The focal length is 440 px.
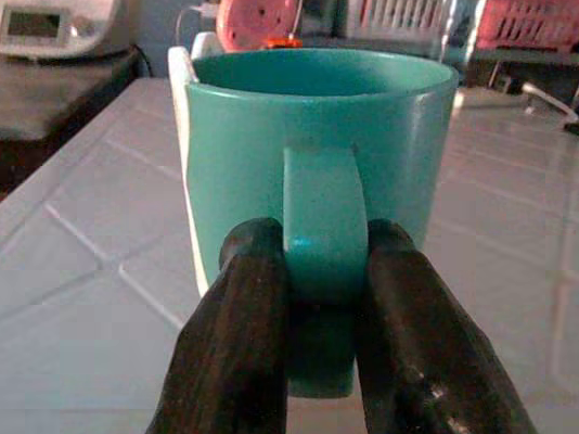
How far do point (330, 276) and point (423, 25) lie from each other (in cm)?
82.3

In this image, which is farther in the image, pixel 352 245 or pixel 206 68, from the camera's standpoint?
pixel 206 68

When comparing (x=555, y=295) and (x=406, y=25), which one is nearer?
(x=555, y=295)

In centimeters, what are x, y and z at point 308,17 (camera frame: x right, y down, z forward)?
(3.3, -35.3, 77.5)

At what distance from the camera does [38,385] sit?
16.5cm

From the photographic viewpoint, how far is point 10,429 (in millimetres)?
148

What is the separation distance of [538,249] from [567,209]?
0.094 meters

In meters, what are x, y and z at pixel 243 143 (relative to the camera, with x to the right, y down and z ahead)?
(-0.011, -0.017, 0.101)

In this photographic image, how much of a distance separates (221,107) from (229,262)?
4.1 cm

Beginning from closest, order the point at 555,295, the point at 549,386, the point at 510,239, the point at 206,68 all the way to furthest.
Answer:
the point at 206,68 → the point at 549,386 → the point at 555,295 → the point at 510,239

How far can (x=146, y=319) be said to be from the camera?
20.4 centimetres

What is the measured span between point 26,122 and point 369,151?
1.636ft

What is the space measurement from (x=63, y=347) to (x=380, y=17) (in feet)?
2.478

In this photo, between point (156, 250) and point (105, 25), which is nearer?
point (156, 250)

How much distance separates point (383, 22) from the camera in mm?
773

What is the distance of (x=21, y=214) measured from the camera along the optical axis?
285 millimetres

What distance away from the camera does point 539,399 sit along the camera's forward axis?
0.186m

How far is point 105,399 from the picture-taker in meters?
0.163

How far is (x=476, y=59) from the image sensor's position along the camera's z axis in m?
0.785

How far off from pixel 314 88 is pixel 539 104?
719mm

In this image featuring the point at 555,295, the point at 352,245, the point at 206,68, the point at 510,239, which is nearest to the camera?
the point at 352,245

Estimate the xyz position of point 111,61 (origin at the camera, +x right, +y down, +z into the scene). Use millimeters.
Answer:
(-353, -308, 846)

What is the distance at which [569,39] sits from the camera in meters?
0.840
